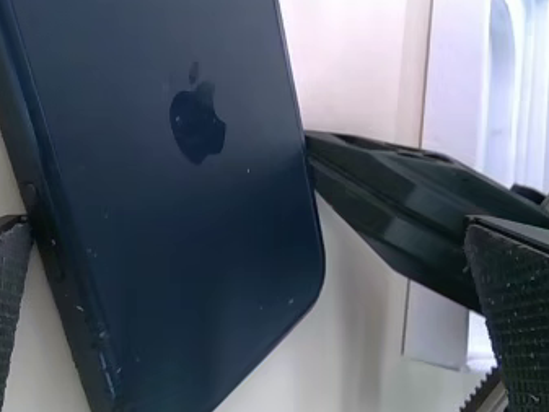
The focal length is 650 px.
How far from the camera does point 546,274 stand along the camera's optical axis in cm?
8.5

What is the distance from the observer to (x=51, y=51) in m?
0.089

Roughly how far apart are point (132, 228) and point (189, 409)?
36 mm

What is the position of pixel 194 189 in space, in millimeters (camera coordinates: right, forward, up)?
(-15, 116, 3)

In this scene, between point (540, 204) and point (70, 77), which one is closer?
point (70, 77)

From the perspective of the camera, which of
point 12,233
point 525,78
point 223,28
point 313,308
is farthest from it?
point 525,78

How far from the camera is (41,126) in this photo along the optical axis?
8.8cm

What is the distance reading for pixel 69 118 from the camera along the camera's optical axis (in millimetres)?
92

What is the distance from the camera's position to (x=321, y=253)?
0.512ft

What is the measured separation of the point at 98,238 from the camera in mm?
97

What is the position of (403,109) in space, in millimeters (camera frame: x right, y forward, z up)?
(41, 212, 31)

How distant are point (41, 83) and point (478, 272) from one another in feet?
0.238

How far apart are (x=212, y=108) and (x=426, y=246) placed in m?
0.060

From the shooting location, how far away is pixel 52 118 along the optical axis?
0.293 feet

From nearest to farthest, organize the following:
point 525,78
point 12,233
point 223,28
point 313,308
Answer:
point 12,233 < point 223,28 < point 313,308 < point 525,78

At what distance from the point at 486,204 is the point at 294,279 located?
4.6 cm

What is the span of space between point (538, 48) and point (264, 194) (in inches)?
8.37

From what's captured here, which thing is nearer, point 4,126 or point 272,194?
point 4,126

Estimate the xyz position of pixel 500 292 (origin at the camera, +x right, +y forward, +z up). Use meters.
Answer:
(0.032, 0.098, -0.012)

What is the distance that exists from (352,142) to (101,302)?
0.077 m

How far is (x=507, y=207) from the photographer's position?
153 millimetres

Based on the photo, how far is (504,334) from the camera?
97 mm

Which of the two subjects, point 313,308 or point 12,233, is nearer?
point 12,233
